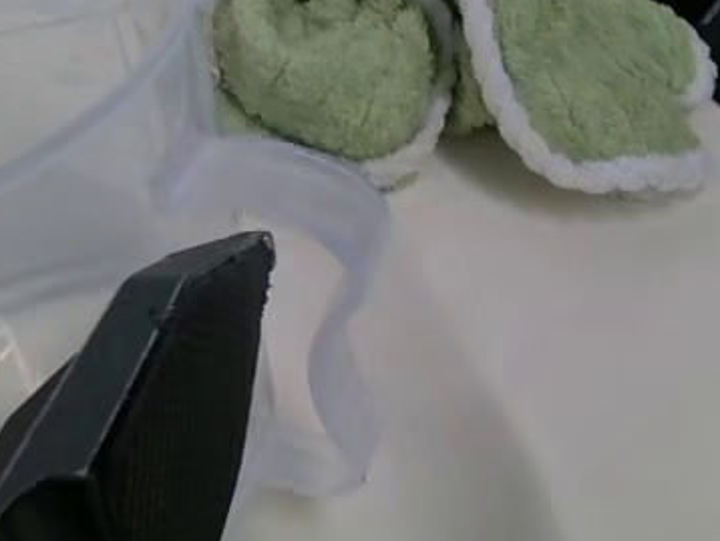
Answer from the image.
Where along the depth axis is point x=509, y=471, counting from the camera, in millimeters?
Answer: 169 millimetres.
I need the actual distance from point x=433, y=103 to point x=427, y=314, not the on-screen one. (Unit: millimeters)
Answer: 59 millimetres.
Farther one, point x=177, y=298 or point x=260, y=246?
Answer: Point x=260, y=246.
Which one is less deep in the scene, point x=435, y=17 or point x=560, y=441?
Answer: Point x=560, y=441.
